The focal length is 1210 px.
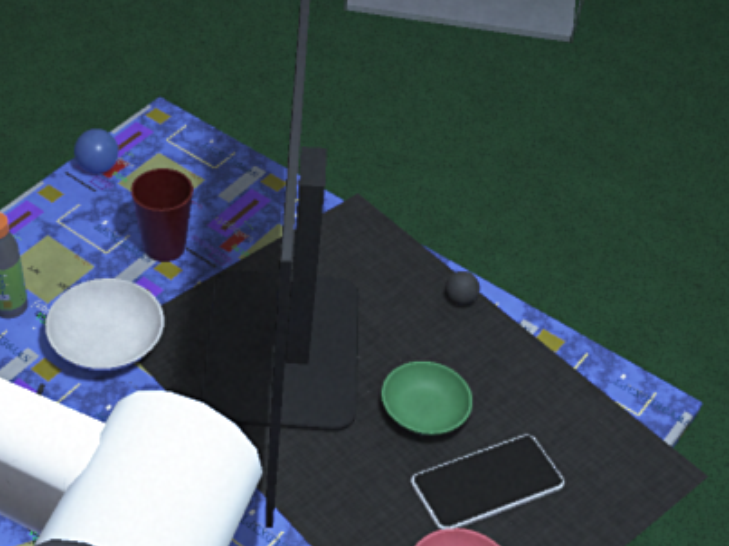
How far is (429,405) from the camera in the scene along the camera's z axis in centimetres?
133.1

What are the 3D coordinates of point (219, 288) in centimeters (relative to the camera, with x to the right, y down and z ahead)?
(-16.9, 1.8, 141.1)

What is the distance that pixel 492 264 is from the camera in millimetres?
2618

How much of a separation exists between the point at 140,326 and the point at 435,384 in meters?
0.338

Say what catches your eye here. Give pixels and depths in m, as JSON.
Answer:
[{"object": "ball", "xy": [96, 150], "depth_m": 1.501}, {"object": "phone", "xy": [487, 483], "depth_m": 1.264}]

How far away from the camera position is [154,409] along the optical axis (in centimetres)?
49.7

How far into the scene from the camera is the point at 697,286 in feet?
8.623

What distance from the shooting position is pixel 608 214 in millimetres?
2757

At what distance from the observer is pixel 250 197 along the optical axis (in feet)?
5.037

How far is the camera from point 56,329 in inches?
52.45

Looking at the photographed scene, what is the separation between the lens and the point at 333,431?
1297 mm

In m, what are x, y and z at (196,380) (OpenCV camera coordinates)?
(-0.186, 0.119, 1.328)
